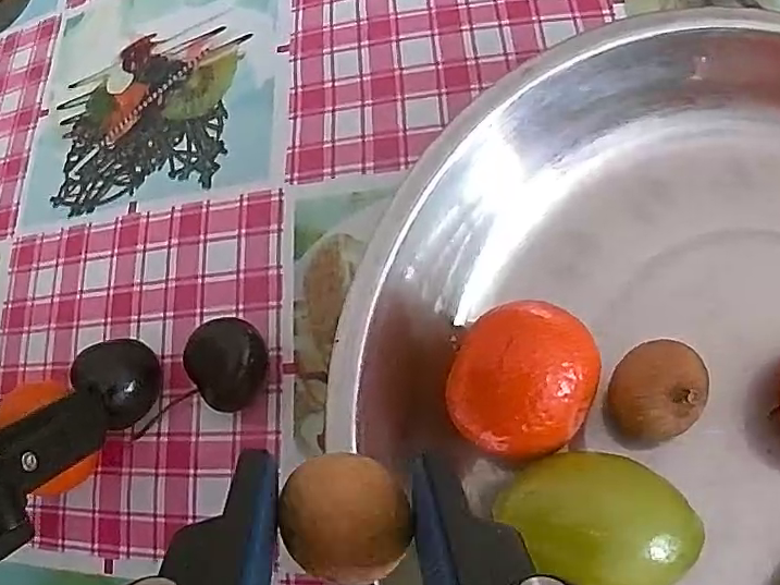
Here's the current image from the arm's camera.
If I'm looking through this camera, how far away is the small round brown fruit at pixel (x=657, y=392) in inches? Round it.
About 6 inches.
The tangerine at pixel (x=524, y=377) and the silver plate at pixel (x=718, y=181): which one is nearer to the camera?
The tangerine.
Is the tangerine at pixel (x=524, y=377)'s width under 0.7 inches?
Nope.
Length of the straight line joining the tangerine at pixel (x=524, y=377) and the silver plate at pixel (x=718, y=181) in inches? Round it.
About 4 inches.
